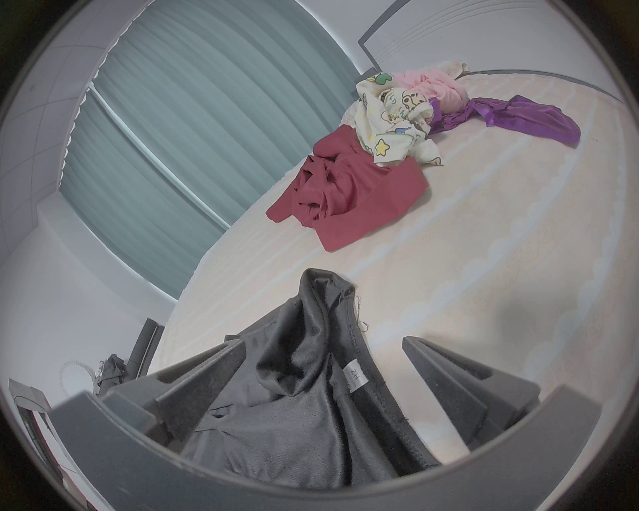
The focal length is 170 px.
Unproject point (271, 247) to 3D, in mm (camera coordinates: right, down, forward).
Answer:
(-110, -21, 391)

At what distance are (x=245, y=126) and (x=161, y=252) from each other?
5.683 feet

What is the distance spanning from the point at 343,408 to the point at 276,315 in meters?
0.139

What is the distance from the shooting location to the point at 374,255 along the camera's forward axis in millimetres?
179

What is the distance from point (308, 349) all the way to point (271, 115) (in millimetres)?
1618

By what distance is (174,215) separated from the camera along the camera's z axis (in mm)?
1451

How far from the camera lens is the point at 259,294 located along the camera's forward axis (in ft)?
0.941

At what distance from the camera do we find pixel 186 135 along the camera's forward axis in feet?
3.488

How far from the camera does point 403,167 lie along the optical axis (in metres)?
0.170

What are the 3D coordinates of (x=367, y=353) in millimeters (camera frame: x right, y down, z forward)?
(38, 75, 118)

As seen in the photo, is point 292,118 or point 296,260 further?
point 292,118

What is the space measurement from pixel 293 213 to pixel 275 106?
1359 mm

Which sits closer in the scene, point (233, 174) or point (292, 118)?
point (292, 118)

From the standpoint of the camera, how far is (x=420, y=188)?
0.540 ft

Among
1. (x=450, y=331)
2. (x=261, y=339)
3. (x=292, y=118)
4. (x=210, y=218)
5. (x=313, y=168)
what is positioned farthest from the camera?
(x=210, y=218)

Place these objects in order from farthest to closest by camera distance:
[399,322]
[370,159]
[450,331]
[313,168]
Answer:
[313,168], [370,159], [399,322], [450,331]

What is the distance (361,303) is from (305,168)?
24.5 cm

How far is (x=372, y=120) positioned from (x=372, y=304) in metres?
0.266

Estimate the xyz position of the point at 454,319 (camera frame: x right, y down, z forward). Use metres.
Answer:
(0.094, 0.044, 0.096)

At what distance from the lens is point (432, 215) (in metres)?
0.159

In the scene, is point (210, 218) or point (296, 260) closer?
point (296, 260)

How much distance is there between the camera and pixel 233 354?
75 mm

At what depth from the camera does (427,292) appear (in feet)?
0.396
